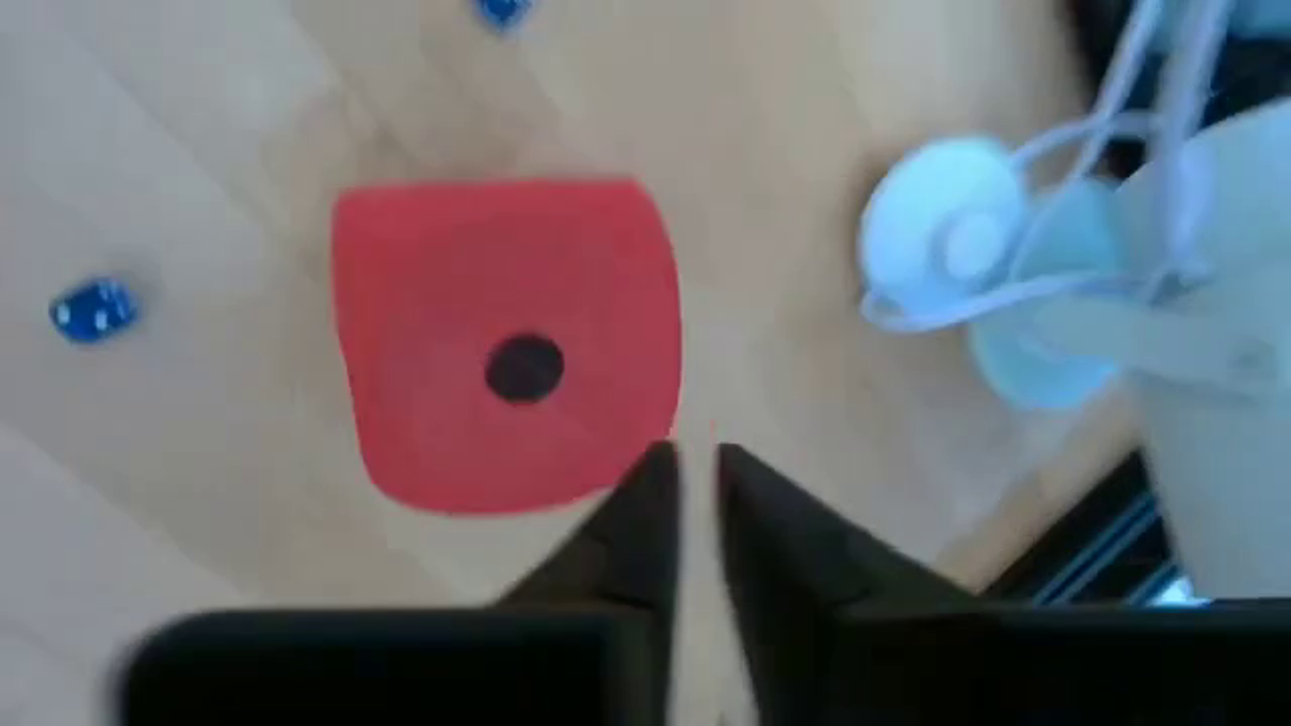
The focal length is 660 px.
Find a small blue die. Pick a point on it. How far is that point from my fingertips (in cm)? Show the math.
Where the fingertips would meet: at (705, 471), depth ≈ 10.9 cm
Small blue die: at (91, 311), depth ≈ 18.0 cm
Forward = object depth - fingertip depth = 18.0 - 10.9 = 7.1 cm
Right of the fingertips ≈ -16.3 cm
Down from the fingertips ≈ -3.2 cm
Total distance = √(forward² + right² + down²) = √(7.1² + (-16.3)² + (-3.2)²) = 18.1 cm
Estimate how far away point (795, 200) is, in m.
0.251
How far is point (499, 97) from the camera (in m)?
0.209
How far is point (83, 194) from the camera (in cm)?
18.1
